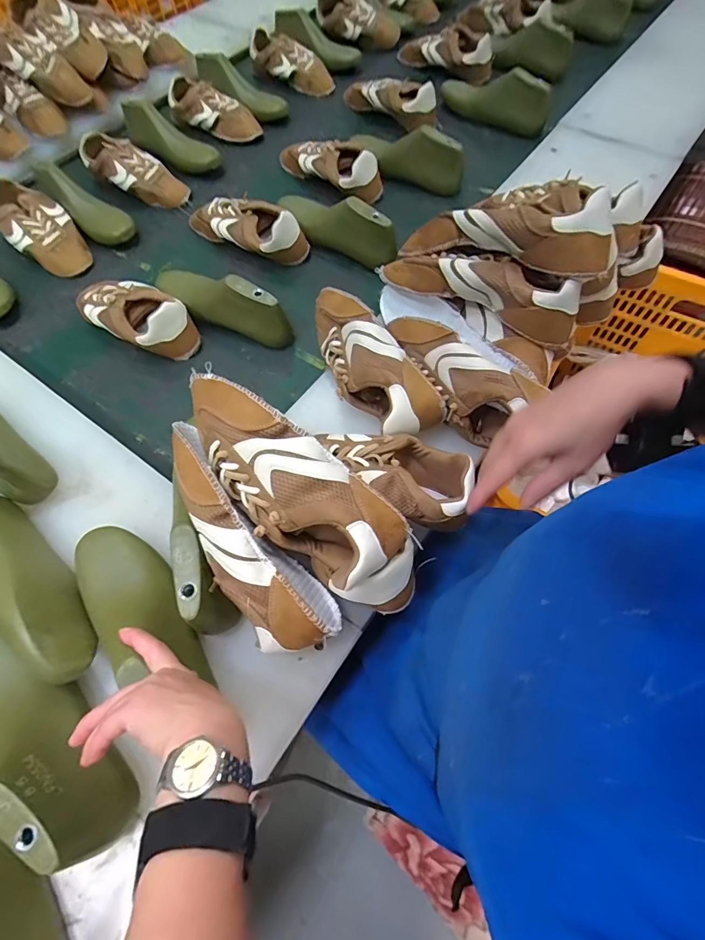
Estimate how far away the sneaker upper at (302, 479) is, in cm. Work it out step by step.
Edges: (191, 394), (412, 595)
Actual size ≈ 27.3 cm
Size in the image = √((412 − 191)² + (595 − 394)²) = 299 px
Focal length ≈ 420 px
Depth = focal length × actual size / size in the image = 420 × 27.3 / 299 = 38.3 cm
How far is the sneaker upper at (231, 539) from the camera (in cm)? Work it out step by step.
Edges: (171, 429), (338, 634)
Actual size ≈ 24.8 cm
Size in the image = √((338 − 171)² + (634 − 429)²) = 264 px
Depth = focal length × actual size / size in the image = 420 × 24.8 / 264 = 39.5 cm
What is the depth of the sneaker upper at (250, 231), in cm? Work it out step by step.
Edges: (192, 214), (310, 252)
Actual size ≈ 22.6 cm
Size in the image = √((310 − 192)² + (252 − 214)²) = 124 px
Depth = focal length × actual size / size in the image = 420 × 22.6 / 124 = 76.5 cm
